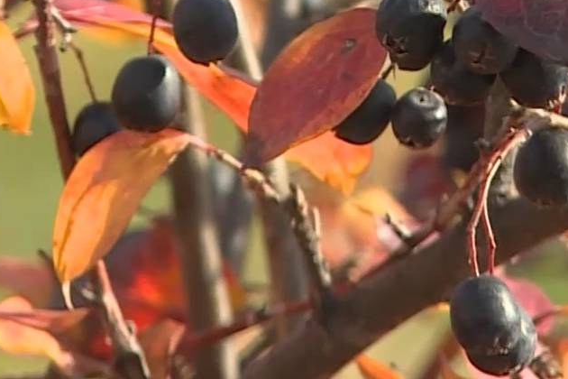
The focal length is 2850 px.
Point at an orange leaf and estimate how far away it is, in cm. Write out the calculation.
Position in the image: (107, 196)
Endpoints: (54, 271), (158, 133)
Size in the image = sqrt((158 - 54)^2 + (271 - 133)^2) = 173 px
True size ≈ 2.3 cm
Depth = focal length * true size / size in the image = 2850 * 2.3 / 173 = 37.9 cm
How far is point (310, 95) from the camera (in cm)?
35.5
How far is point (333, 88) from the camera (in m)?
0.355
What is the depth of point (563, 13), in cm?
33.0
